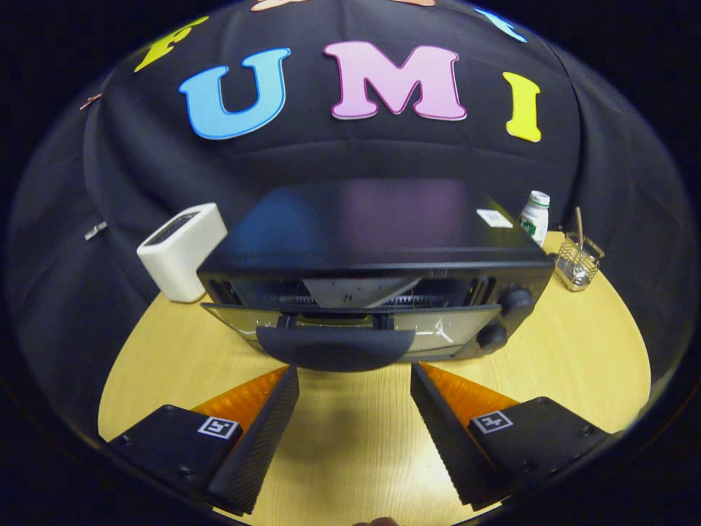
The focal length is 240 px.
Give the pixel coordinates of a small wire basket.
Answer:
[577,261]

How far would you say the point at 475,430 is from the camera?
5.8 cm

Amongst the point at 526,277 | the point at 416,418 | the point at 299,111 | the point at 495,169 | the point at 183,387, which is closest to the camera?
the point at 526,277

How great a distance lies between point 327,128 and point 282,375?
0.652 m

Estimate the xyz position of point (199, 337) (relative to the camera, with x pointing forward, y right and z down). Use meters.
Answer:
(0.329, -0.257, 0.140)

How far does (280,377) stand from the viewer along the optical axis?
0.411 ft

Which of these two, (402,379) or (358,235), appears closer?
(358,235)

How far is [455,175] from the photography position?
2.105 ft

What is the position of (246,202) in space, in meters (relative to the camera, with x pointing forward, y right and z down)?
(0.672, -0.322, -0.216)

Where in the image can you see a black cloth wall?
(123, 168)

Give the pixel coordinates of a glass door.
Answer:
(458, 327)

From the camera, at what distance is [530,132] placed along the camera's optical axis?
51.4cm

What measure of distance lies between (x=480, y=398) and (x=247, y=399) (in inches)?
4.60

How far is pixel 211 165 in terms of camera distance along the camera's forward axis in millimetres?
578

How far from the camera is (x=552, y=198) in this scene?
0.676 m

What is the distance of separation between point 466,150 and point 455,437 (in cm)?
76.9

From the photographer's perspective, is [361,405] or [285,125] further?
[285,125]

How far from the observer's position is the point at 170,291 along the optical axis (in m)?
0.379

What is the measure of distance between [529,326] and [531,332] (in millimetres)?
13

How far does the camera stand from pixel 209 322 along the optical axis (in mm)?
357

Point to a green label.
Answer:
(529, 227)

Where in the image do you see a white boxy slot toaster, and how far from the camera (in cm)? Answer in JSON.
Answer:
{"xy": [181, 252], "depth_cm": 36.4}
